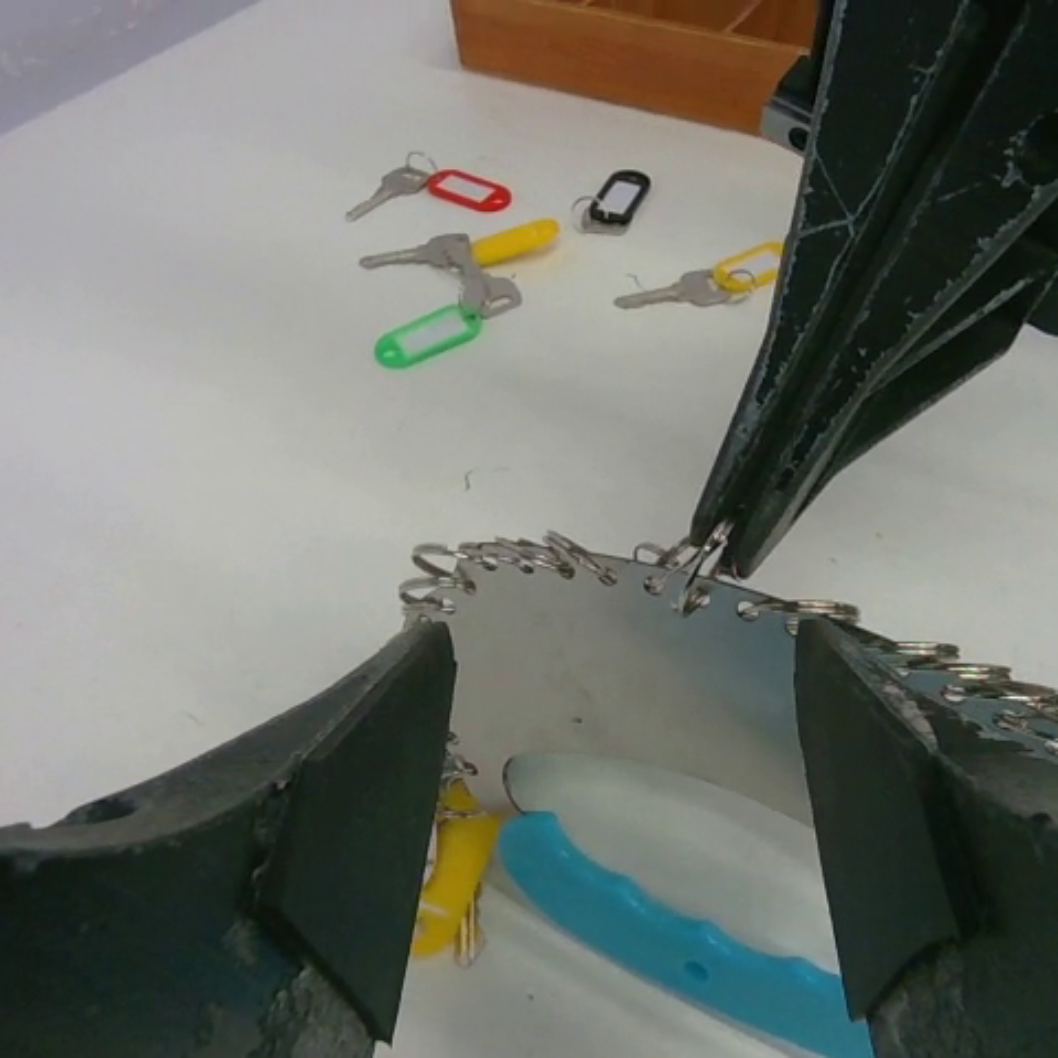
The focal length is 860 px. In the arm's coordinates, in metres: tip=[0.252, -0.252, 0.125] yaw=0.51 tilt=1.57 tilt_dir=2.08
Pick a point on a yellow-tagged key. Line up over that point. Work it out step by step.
Yellow-tagged key: at (521, 241)
Where the gripper would land: (643, 857)
Offset right in the picture: about -0.053 m
Offset up in the picture: about 0.280 m
Picture right, in the arm's axes = (cos(yaw), sin(yaw)) = (cos(0.51), sin(0.51)) = (0.873, 0.488)
Picture up, in the arm's axes = (-sin(yaw), cos(yaw)) = (-0.488, 0.873)
Move = offset right * picture right + offset up * picture up = -0.053 * (0.873, 0.488) + 0.280 * (-0.488, 0.873) = (-0.183, 0.219) m
Target = tip + move = (0.252, -0.252) + (-0.183, 0.219) = (0.069, -0.033) m
Distance to move = sqrt((-0.183)^2 + 0.219^2) = 0.285 m
Lined up already (within 0.02 m)? 0.285 >= 0.02, so no
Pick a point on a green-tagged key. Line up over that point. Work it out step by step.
Green-tagged key: at (441, 329)
Where the gripper would land: (643, 857)
Offset right in the picture: about -0.084 m
Offset up in the picture: about 0.225 m
Picture right, in the arm's axes = (cos(yaw), sin(yaw)) = (cos(0.51), sin(0.51)) = (0.873, 0.488)
Picture up, in the arm's axes = (-sin(yaw), cos(yaw)) = (-0.488, 0.873)
Move = offset right * picture right + offset up * picture up = -0.084 * (0.873, 0.488) + 0.225 * (-0.488, 0.873) = (-0.183, 0.155) m
Target = tip + move = (0.252, -0.252) + (-0.183, 0.155) = (0.069, -0.097) m
Distance to move = sqrt((-0.183)^2 + 0.155^2) = 0.240 m
Lined up already (within 0.02 m)? 0.240 >= 0.02, so no
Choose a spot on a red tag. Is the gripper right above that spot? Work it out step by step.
Red tag: at (452, 186)
Where the gripper would land: (643, 857)
Offset right in the picture: about -0.094 m
Offset up in the picture: about 0.340 m
Picture right, in the arm's axes = (cos(yaw), sin(yaw)) = (cos(0.51), sin(0.51)) = (0.873, 0.488)
Picture up, in the arm's axes = (-sin(yaw), cos(yaw)) = (-0.488, 0.873)
Move = offset right * picture right + offset up * picture up = -0.094 * (0.873, 0.488) + 0.340 * (-0.488, 0.873) = (-0.248, 0.251) m
Target = tip + move = (0.252, -0.252) + (-0.248, 0.251) = (0.004, -0.001) m
Distance to move = sqrt((-0.248)^2 + 0.251^2) = 0.353 m
Lined up (within 0.02 m)? 0.353 >= 0.02, so no
